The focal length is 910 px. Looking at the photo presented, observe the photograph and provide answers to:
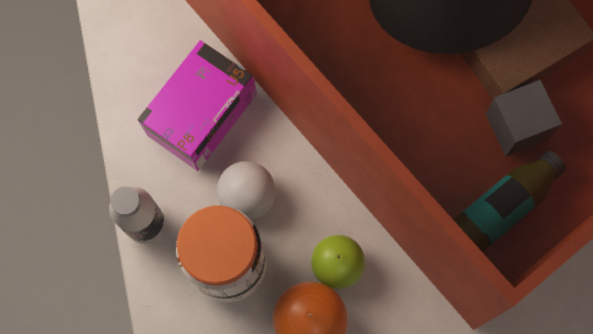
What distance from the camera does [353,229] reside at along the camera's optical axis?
3.444 feet

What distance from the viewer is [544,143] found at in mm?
1068

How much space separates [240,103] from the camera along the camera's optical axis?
105.8 cm

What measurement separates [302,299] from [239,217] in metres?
0.113

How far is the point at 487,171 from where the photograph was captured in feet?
3.481

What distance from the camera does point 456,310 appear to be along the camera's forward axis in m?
1.018

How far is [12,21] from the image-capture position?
79.88 inches

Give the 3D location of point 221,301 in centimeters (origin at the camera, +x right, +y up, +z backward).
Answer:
(-8.4, -15.2, -102.4)

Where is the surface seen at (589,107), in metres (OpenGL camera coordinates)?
(0.345, 0.070, -1.079)

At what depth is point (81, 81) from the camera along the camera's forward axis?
6.517ft

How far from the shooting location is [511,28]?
104.2 cm

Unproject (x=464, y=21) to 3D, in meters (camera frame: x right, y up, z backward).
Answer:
(0.181, 0.157, -0.992)

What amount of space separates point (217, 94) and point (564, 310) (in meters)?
0.458

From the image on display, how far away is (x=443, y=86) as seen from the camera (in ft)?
3.578
